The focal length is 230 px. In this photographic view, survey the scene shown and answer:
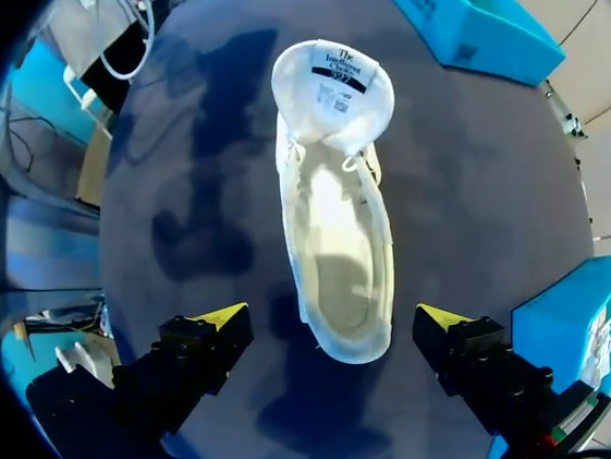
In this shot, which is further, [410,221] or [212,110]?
[212,110]

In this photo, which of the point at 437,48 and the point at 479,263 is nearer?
the point at 479,263

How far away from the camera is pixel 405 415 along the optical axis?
20.9 cm

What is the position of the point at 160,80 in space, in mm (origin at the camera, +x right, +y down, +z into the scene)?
(-311, -298, 327)

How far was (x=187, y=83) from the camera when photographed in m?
0.31

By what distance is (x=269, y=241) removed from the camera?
257 millimetres

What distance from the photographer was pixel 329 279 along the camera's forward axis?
0.763 ft

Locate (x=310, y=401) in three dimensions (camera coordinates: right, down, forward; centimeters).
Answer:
(0.0, 21.4, 22.7)

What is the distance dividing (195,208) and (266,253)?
0.11 meters

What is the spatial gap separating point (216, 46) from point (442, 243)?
52.0cm

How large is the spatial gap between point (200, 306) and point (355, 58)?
293 mm

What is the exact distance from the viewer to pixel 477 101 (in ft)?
0.82

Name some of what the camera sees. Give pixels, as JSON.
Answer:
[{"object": "shoe", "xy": [333, 229]}]

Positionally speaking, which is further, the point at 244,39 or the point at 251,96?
the point at 244,39

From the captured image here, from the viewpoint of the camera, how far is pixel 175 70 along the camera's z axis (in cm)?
32.5

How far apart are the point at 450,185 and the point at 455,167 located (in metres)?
0.03

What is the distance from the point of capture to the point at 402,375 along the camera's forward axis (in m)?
0.22

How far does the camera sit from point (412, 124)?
0.842ft
